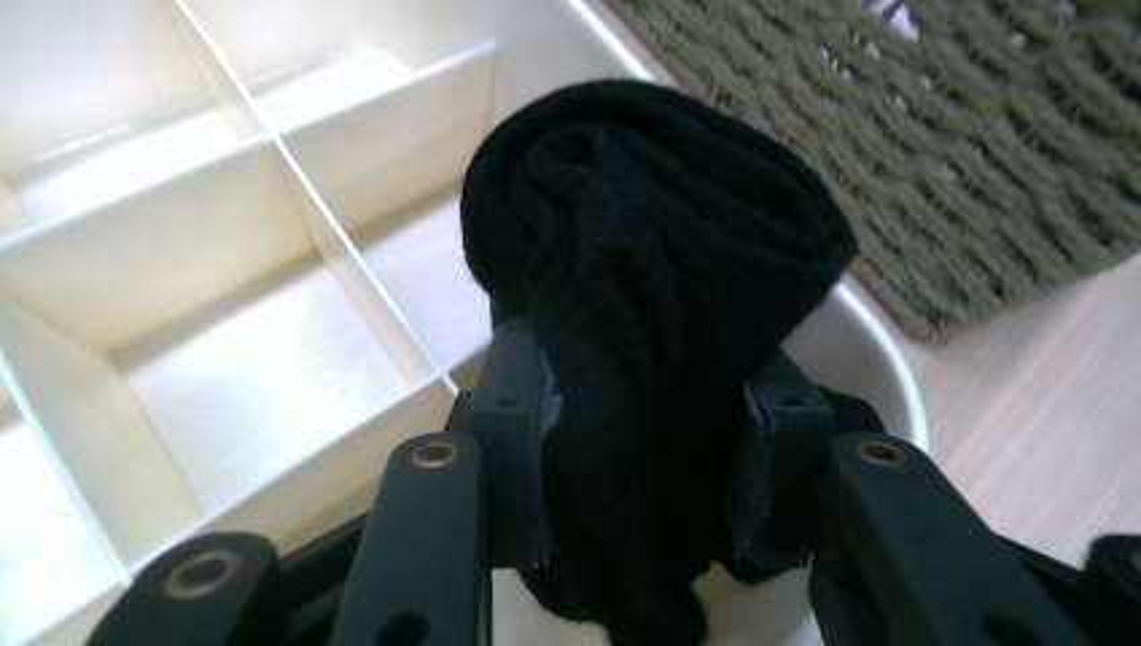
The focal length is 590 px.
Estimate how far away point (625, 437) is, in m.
0.080
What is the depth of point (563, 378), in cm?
8.2
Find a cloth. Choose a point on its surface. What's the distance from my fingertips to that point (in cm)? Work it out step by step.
Where the fingertips would meet: pixel (621, 361), depth ≈ 11.4 cm
Cloth: pixel (660, 235), depth ≈ 7.9 cm
Ahead = object depth − fingertip depth = 7.9 − 11.4 = -3.5 cm
Right of the fingertips ≈ 0.2 cm
Down from the fingertips ≈ -1.9 cm
Distance = √(ahead² + right² + down²) = √((-3.5)² + 0.2² + (-1.9)²) = 4.0 cm
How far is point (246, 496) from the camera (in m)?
0.095
